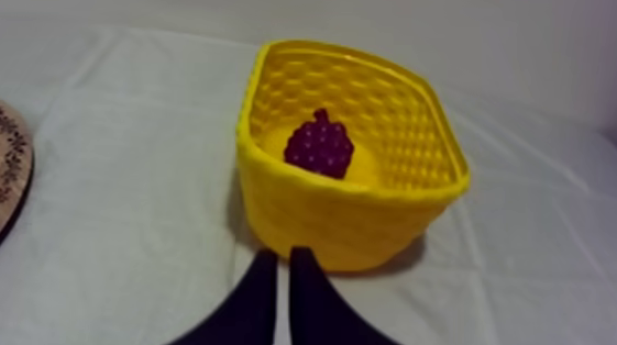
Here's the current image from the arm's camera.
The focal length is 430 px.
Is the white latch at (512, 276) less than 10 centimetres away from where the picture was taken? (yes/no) Not in this picture.
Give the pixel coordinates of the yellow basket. (349, 215)
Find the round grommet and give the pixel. Not in this picture.
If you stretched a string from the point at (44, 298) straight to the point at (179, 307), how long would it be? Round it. About 11 centimetres.
